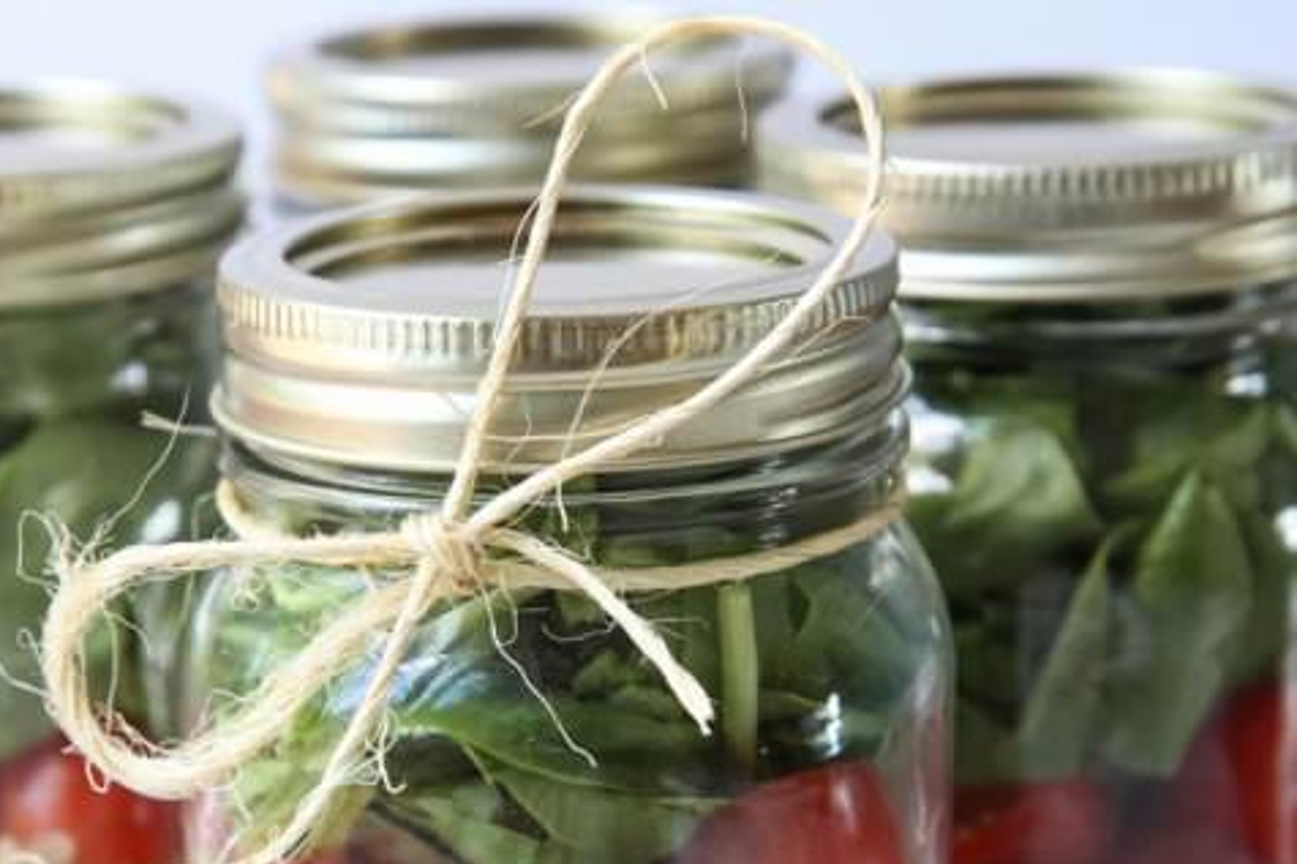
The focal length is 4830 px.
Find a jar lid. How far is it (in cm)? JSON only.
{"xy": [581, 347], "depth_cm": 50.9}
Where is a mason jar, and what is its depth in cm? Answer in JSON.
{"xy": [508, 107], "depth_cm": 65.7}
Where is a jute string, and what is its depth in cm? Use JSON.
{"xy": [415, 557], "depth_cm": 51.3}
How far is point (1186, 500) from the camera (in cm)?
58.0
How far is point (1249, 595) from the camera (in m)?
0.589
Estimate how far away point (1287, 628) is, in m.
0.597
